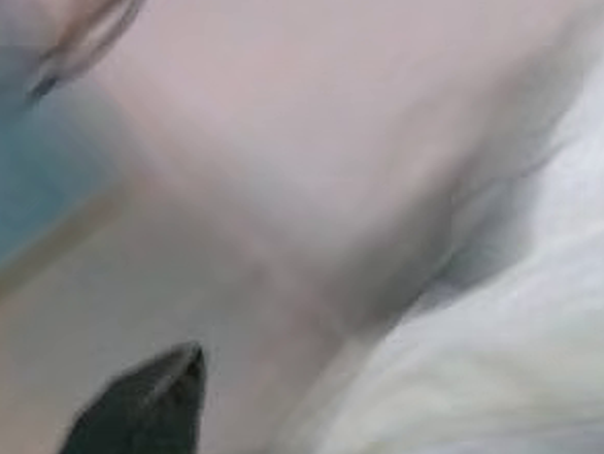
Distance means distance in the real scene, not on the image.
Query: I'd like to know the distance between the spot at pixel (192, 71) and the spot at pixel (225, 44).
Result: 4.5 centimeters
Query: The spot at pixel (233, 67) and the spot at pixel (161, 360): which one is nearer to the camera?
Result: the spot at pixel (161, 360)
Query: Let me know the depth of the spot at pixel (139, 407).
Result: 9.2 centimeters
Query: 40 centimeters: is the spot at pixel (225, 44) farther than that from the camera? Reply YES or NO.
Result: YES
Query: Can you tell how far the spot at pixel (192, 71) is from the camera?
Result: 91.3 centimeters
